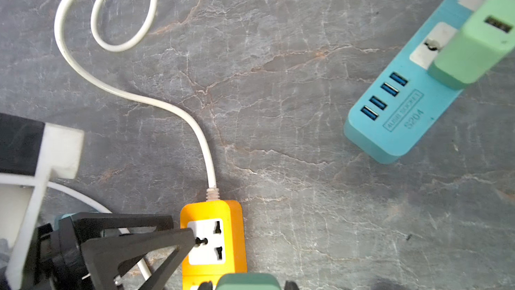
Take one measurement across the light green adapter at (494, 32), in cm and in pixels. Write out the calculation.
Real size ≈ 2.6 cm
Edges: (473, 13), (513, 48)
Apparent size = √((513 − 473)² + (48 − 13)²) = 53 px
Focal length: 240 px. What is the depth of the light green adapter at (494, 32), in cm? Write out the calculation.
Distance from the camera = focal length × real size / apparent size = 240 × 2.6 / 53 = 11.8 cm
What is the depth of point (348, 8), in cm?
22.7
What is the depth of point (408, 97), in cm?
17.1
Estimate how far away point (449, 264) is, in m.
0.17
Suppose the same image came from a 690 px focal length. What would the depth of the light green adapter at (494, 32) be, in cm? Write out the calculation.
Distance from the camera = focal length × real size / apparent size = 690 × 2.6 / 53 = 33.8 cm
